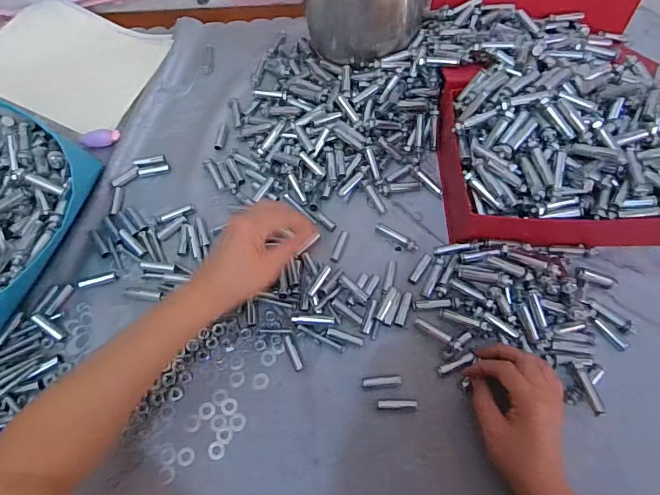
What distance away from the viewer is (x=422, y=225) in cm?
52.2

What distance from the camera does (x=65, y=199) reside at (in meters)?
0.454

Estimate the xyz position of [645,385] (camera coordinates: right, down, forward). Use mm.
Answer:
(325, 142, 442)

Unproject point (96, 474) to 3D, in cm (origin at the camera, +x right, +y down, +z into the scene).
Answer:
(-21.9, 21.3, 40.3)

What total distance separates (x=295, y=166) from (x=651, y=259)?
435 millimetres

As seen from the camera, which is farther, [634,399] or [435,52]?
[435,52]

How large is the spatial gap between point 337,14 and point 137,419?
0.525m

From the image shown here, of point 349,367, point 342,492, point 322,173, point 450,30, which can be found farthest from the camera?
point 450,30

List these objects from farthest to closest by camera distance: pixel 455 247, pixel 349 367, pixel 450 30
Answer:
pixel 450 30
pixel 455 247
pixel 349 367

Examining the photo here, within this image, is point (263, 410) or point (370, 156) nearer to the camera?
point (263, 410)

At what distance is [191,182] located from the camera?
553 millimetres

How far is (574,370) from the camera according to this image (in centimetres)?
43.5

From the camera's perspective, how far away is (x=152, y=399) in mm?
434

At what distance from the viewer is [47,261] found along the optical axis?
0.490m

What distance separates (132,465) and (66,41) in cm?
61.7

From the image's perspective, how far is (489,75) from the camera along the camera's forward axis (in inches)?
19.90

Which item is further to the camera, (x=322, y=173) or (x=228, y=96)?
(x=228, y=96)

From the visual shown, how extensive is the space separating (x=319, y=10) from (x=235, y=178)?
24.3cm

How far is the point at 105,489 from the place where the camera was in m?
0.401

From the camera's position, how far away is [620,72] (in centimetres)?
50.9

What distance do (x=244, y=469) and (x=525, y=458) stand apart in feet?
0.841

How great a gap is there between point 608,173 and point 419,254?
0.216 meters

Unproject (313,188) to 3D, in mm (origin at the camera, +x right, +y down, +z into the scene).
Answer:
(-20, -73, 534)
